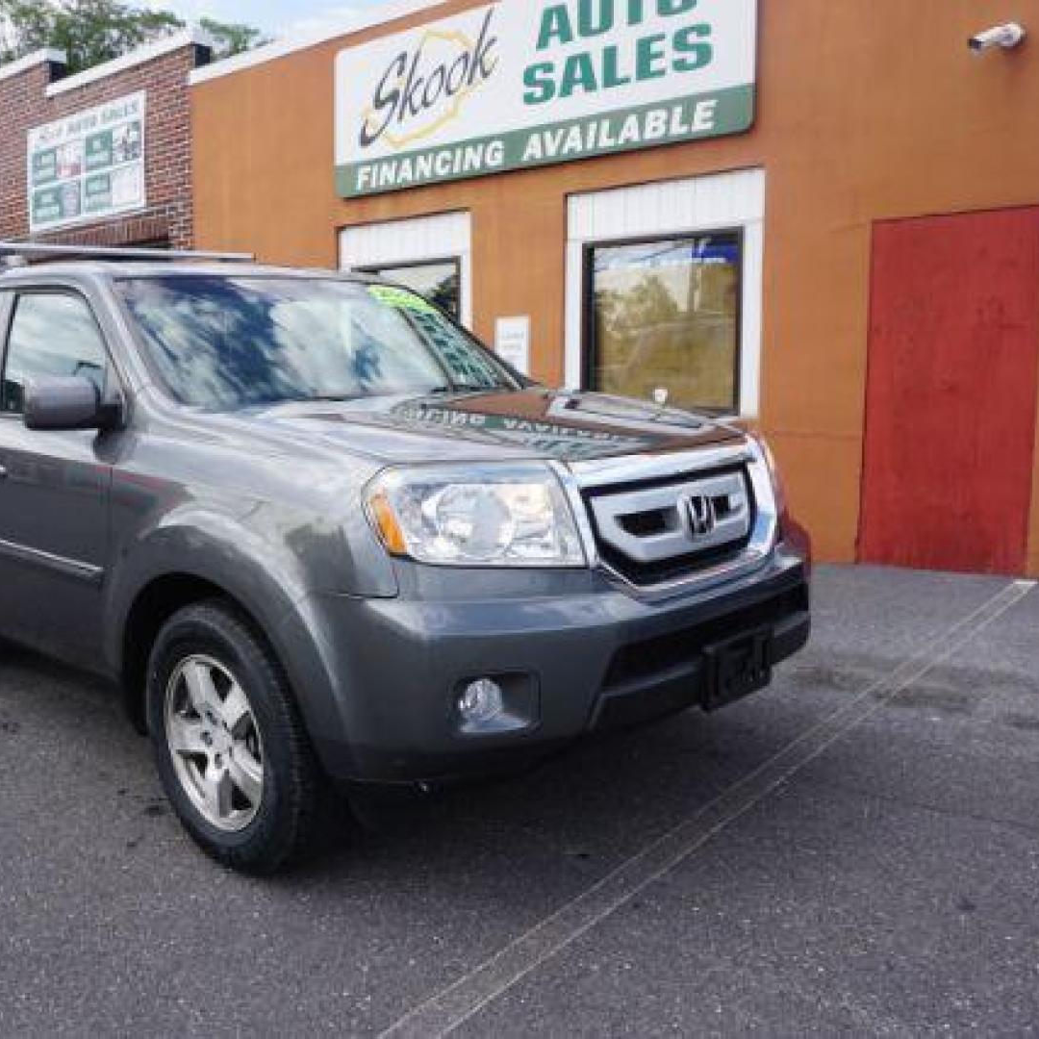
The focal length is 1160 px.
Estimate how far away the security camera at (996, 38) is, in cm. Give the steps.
Opposite edges: (966, 43), (1027, 33)
Physical size ≈ 34.9 cm
Apparent size = √((1027 - 966)² + (43 - 33)²) = 62 px
Depth = focal length · physical size / apparent size = 1160 · 34.9 / 62 = 653.0 cm
